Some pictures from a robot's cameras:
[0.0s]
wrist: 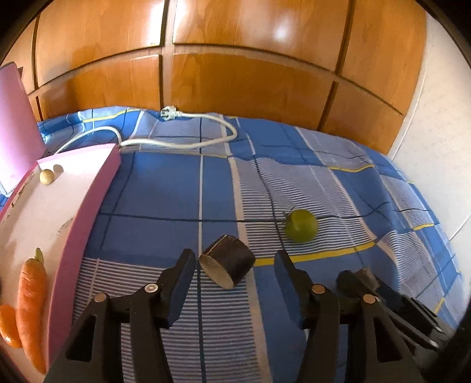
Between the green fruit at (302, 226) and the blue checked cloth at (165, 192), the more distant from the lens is the blue checked cloth.
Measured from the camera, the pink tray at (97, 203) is 0.146 metres away.
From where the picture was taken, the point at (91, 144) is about 0.241 metres away.
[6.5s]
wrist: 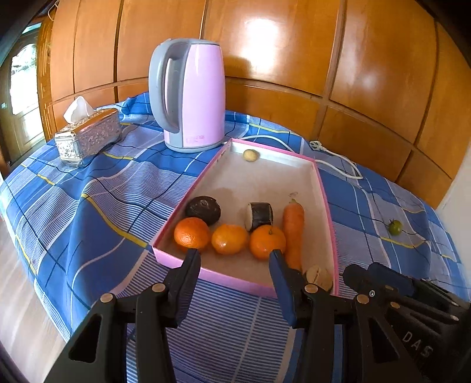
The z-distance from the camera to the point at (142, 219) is 0.212 metres.
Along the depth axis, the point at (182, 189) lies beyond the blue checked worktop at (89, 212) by 0.089 metres.
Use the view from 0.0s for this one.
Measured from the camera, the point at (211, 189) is 0.199 metres away.
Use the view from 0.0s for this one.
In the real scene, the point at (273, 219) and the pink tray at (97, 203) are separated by 0.185 metres, point to point.
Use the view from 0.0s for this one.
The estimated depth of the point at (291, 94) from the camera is 0.338 metres.
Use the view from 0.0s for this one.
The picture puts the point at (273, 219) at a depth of 0.185 metres.
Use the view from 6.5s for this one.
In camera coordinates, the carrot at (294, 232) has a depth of 0.198 metres.
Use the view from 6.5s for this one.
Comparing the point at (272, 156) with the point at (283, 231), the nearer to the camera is the point at (283, 231).
